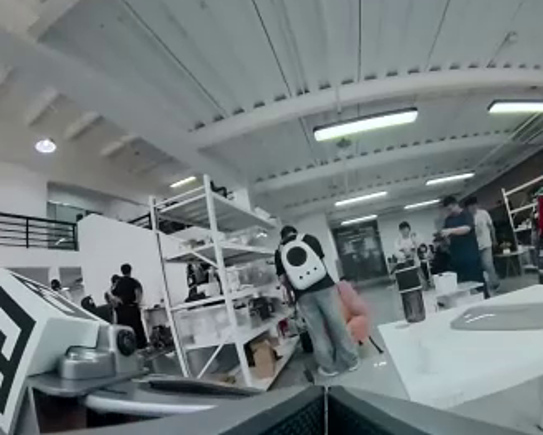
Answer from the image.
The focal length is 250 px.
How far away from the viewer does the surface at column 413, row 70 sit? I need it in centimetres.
approximately 227.4 centimetres
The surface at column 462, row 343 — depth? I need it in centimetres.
approximately 49.7 centimetres
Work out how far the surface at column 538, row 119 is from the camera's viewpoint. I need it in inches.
approximately 105.9 inches
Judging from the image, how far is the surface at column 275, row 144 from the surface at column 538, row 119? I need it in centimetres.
approximately 436.9 centimetres
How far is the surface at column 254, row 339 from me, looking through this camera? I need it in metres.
approximately 2.177 metres
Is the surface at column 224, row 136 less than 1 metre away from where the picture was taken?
no
